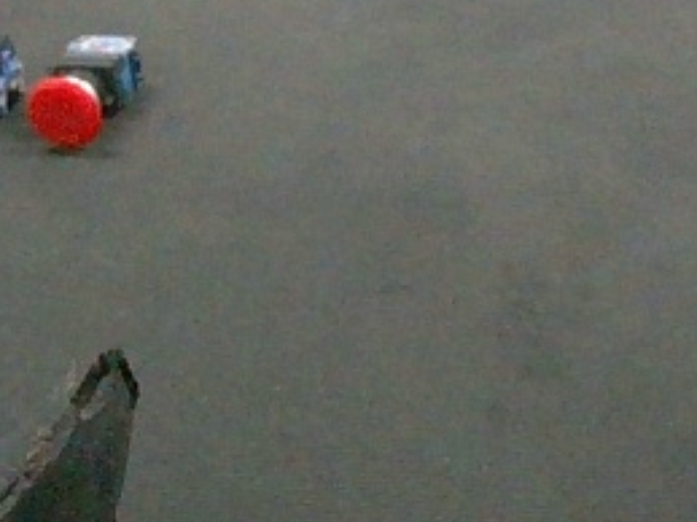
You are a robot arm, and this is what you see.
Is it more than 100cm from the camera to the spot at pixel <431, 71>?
No
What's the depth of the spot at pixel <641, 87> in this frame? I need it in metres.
0.621m
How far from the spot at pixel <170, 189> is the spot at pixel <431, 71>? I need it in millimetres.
188mm
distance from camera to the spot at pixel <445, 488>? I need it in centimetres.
38.1cm
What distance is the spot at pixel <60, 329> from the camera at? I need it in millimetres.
460mm
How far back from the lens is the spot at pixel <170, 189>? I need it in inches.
21.3in
